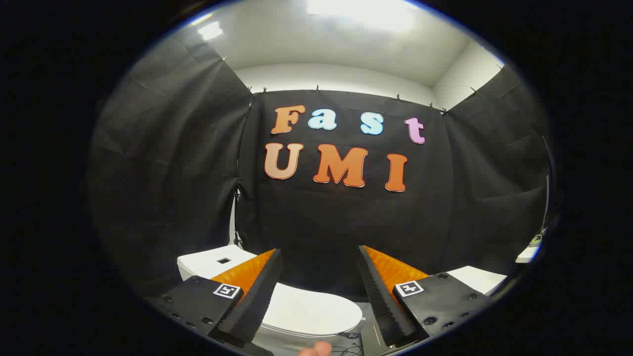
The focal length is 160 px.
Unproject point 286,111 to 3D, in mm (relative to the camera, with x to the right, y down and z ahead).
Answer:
(-331, -793, 1364)

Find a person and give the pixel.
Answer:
(316, 350)

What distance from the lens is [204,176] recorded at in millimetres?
1005

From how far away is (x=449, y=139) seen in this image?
1.097m

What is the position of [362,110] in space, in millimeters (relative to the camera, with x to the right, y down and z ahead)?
(354, -746, 1244)

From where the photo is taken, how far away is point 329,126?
49.36 inches

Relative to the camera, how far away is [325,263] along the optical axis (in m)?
1.139

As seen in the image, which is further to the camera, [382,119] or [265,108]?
[265,108]

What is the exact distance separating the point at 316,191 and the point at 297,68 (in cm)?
217.2

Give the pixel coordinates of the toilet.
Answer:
(296, 326)

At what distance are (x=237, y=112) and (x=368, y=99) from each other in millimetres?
1263

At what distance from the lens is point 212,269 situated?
1.315 feet

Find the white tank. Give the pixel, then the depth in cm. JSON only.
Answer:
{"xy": [212, 262], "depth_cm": 45.3}

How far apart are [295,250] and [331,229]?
374 millimetres

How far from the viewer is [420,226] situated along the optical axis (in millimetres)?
1025

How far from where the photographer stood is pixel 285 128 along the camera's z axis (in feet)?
4.364

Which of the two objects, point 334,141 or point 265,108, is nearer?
point 334,141

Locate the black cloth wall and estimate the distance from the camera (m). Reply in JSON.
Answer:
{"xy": [341, 222], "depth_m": 1.140}

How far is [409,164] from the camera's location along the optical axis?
1100mm

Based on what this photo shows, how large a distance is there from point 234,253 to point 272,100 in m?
1.611
